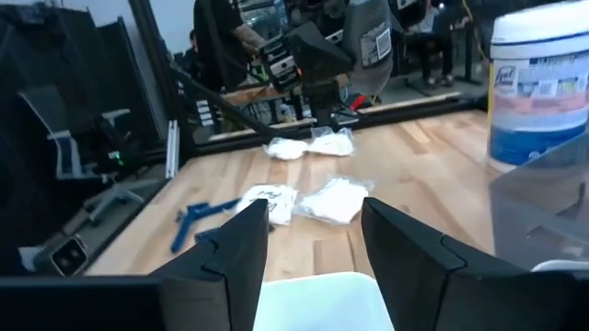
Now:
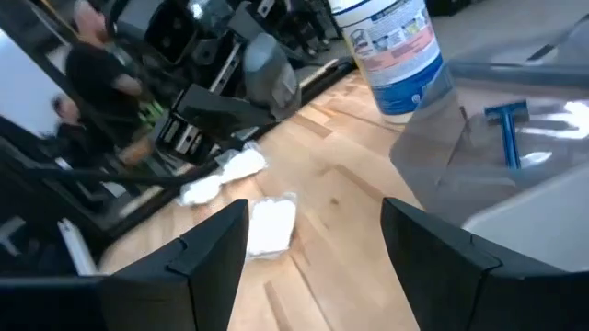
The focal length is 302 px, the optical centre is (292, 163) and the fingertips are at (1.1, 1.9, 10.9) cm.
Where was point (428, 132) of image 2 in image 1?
[528, 191]
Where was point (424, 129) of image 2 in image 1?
[525, 187]
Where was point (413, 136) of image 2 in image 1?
[511, 188]
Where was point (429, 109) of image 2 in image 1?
[540, 172]
